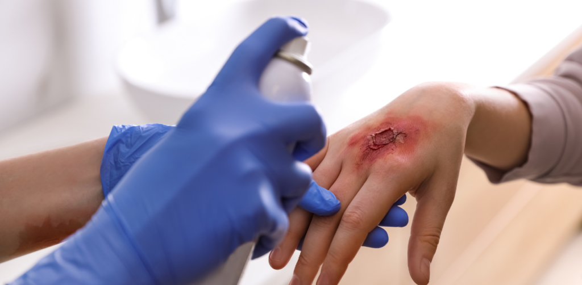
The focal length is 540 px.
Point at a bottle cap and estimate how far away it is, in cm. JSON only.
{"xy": [296, 53], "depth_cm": 28.3}
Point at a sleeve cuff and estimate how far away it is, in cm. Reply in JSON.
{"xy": [540, 136], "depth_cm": 45.8}
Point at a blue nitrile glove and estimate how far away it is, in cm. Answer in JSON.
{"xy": [152, 133], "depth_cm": 35.4}
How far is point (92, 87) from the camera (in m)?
0.565
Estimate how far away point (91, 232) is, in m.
0.257
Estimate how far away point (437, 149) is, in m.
0.391
